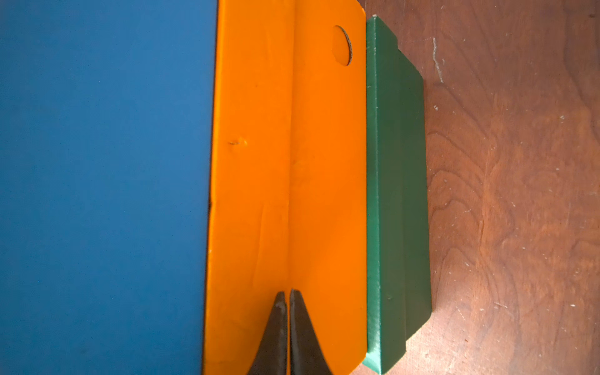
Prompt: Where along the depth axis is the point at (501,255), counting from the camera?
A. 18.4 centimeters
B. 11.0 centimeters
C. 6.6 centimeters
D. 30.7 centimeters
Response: A. 18.4 centimeters

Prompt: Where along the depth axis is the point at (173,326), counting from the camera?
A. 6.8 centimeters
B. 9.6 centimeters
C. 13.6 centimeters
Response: A. 6.8 centimeters

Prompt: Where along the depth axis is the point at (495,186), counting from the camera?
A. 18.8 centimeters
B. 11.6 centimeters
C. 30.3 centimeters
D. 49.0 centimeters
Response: A. 18.8 centimeters

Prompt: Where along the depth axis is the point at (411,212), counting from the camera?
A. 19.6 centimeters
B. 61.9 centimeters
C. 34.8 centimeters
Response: A. 19.6 centimeters

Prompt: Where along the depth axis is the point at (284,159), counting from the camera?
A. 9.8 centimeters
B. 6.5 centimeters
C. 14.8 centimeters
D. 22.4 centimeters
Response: A. 9.8 centimeters

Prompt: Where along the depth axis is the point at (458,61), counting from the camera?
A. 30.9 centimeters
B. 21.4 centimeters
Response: B. 21.4 centimeters

